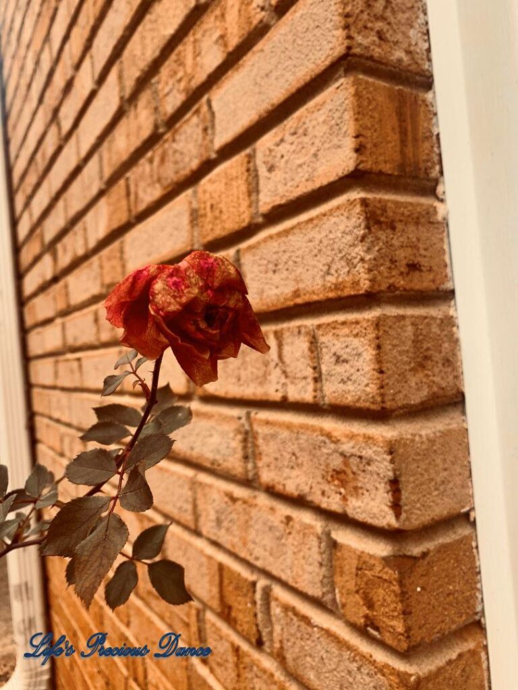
### Tell me the width of the rose bloom located at (187, 313) in the real world. Measure in m.
0.079 m.

### Work out which of the brick located at (367, 465) and the rose leaf located at (98, 555) is closer to the camera.
The rose leaf.

